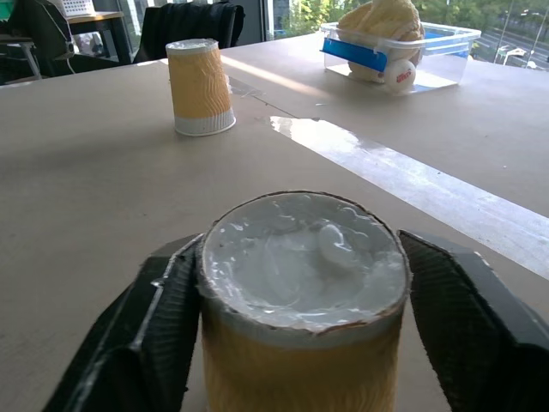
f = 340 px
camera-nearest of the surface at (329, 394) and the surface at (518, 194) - The surface at (329, 394)
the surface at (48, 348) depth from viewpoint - 16cm
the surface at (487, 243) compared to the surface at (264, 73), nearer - The surface at (487, 243)
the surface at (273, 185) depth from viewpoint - 27cm
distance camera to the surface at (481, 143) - 31cm
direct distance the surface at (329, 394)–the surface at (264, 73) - 57cm
